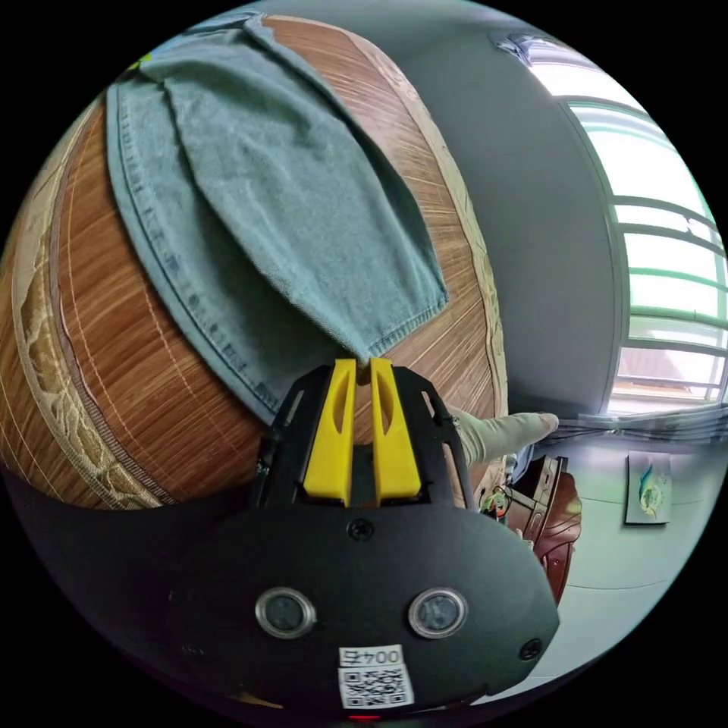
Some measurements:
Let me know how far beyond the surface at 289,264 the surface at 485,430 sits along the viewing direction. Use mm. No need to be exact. Estimated 129 millimeters.
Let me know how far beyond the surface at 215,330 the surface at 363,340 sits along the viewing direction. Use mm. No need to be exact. Estimated 98 millimeters.
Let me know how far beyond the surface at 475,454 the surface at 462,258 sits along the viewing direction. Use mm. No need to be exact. Estimated 139 millimeters.
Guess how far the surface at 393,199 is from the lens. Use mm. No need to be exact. The surface at 393,199 sits about 253 millimeters away.
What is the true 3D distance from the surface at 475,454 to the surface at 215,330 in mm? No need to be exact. Around 364 millimeters.
